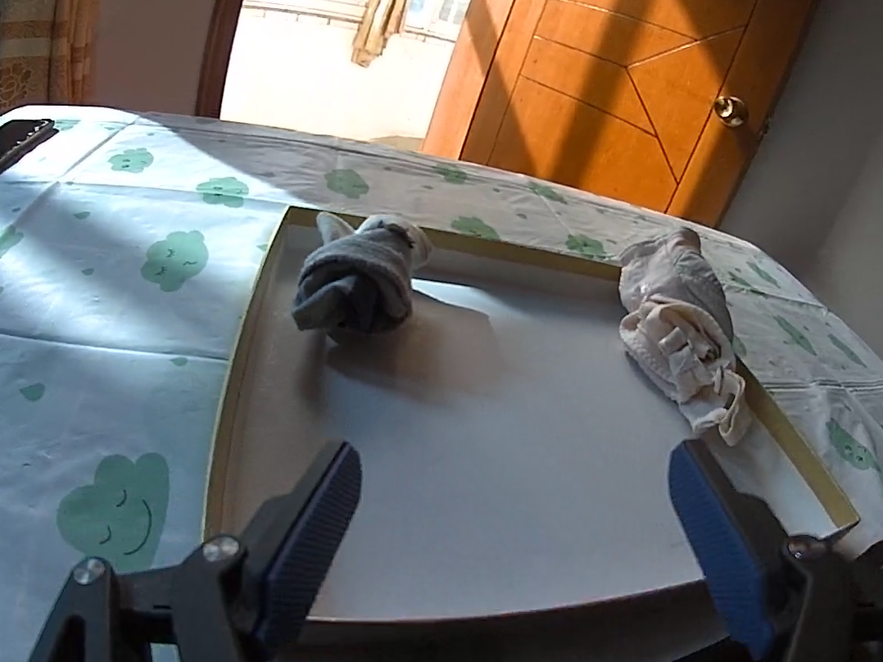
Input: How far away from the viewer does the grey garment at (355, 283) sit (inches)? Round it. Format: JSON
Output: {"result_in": 8}
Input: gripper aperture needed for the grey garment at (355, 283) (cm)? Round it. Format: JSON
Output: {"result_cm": 5}
